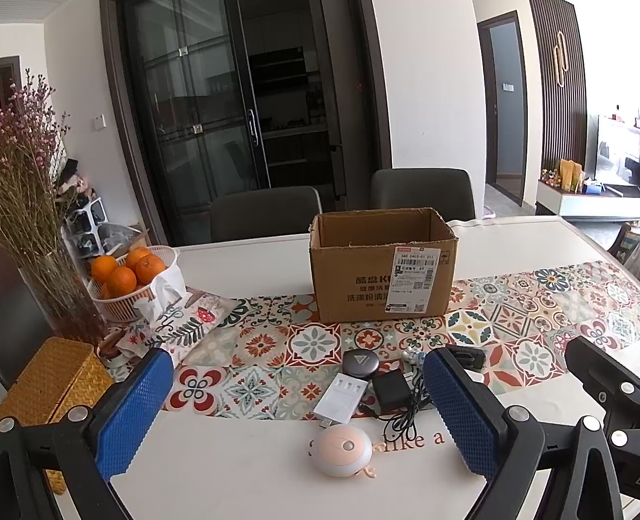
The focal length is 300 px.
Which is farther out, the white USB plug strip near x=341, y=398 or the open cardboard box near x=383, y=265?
The open cardboard box
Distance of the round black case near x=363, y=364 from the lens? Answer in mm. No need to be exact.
~419 mm
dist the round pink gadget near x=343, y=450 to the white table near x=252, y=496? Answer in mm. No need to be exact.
~127 mm
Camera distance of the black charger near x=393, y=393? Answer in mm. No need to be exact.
~367 mm
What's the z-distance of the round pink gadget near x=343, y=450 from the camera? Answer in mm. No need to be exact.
~297 mm
